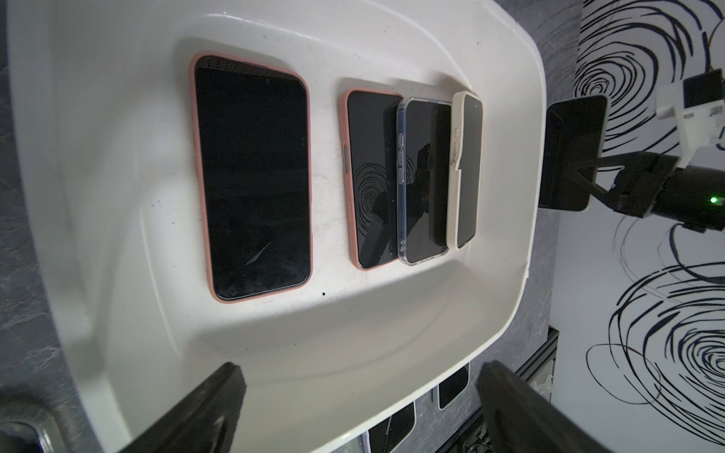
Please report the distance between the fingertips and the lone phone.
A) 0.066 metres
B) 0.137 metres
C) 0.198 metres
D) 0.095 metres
B) 0.137 metres

